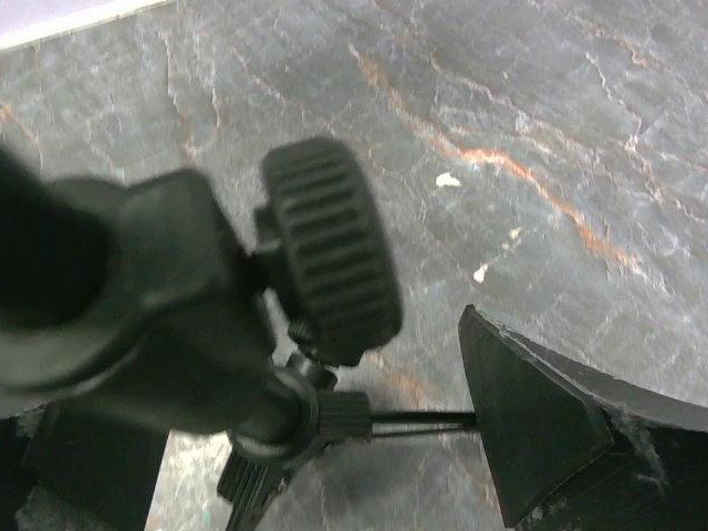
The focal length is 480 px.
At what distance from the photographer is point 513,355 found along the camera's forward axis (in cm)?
10.9

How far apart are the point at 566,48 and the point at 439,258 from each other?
0.14 m

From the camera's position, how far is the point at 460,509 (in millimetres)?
165

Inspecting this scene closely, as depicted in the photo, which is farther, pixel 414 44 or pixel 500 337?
pixel 414 44

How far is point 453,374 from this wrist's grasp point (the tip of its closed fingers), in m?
0.06

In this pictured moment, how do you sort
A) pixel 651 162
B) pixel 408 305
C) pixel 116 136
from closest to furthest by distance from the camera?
pixel 408 305, pixel 651 162, pixel 116 136

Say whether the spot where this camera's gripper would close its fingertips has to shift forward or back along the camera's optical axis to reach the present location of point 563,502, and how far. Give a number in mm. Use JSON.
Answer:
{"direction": "back", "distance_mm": 63}

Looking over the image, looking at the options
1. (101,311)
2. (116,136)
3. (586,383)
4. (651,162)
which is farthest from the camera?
(116,136)

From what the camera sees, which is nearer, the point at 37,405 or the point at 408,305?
the point at 37,405

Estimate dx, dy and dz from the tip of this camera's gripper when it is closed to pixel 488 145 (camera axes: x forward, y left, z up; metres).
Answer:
(0.078, -0.072, 0.073)

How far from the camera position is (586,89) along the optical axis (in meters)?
0.24

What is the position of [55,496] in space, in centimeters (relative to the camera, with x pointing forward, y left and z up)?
(7.4, 4.8, -3.7)

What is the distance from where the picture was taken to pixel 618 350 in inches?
7.24

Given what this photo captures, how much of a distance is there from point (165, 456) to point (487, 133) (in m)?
0.20

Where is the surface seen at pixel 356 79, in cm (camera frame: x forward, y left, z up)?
(25.0, -0.1, 9.7)

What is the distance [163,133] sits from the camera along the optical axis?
245 mm

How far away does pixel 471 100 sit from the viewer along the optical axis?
239 millimetres

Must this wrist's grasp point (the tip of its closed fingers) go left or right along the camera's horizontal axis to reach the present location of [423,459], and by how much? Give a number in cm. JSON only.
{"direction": "right", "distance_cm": 3.4}

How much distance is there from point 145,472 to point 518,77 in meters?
0.23

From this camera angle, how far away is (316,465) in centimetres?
17.4

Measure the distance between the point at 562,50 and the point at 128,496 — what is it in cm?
26.7

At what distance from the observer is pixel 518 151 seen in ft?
0.74

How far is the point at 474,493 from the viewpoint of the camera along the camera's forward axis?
16.7cm

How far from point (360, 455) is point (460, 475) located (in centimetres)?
3.6

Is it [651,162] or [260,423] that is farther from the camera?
[651,162]

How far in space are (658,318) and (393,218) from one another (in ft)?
0.36

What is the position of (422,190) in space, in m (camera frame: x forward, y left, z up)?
(0.219, -0.030, 0.034)
